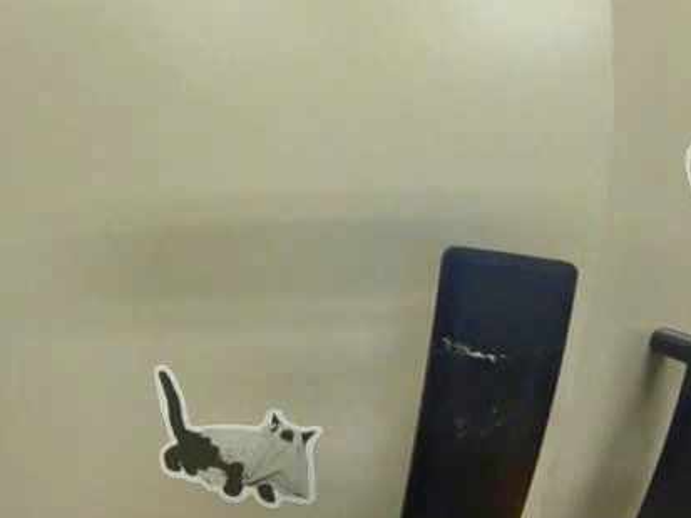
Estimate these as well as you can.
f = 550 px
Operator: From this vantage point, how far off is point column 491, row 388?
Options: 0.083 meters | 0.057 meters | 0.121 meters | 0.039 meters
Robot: 0.121 meters
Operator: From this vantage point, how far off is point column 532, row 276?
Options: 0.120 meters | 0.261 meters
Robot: 0.120 meters
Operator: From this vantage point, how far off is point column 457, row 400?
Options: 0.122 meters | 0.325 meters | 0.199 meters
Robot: 0.122 meters
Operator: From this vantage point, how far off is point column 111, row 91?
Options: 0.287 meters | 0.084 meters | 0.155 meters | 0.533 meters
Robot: 0.155 meters
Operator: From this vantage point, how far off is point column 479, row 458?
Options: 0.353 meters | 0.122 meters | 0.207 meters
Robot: 0.122 meters
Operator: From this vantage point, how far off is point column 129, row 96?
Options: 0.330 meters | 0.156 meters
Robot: 0.156 meters
